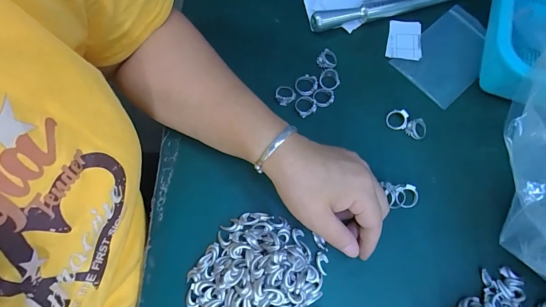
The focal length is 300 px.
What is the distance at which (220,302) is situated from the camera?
0.844ft

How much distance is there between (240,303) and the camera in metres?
0.252

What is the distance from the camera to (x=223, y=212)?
0.286 meters

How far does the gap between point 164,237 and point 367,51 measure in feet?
0.971

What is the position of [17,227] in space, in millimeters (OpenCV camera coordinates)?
(-131, 38, 155)

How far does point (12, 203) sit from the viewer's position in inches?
5.99

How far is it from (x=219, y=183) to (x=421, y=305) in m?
0.212

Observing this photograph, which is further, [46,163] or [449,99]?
[449,99]

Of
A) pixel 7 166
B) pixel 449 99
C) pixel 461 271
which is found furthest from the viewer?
pixel 449 99

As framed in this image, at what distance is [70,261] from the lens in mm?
182

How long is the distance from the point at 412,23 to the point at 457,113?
121 mm

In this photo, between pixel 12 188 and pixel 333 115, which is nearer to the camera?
pixel 12 188

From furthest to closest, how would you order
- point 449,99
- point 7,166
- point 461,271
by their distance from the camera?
1. point 449,99
2. point 461,271
3. point 7,166

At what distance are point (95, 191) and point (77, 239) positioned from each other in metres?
0.030

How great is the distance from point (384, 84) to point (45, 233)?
0.322m

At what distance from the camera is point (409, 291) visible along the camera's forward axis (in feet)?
0.885

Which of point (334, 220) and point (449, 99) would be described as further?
point (449, 99)

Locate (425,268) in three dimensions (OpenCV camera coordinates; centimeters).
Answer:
(13.9, 10.5, 27.6)

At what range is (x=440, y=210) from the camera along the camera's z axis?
29.2 cm

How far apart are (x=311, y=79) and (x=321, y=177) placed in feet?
0.445

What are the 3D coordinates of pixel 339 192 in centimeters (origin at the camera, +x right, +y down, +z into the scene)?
(5.1, 3.0, 23.2)

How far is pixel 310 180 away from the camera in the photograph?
0.235m

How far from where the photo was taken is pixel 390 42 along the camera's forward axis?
35.0cm
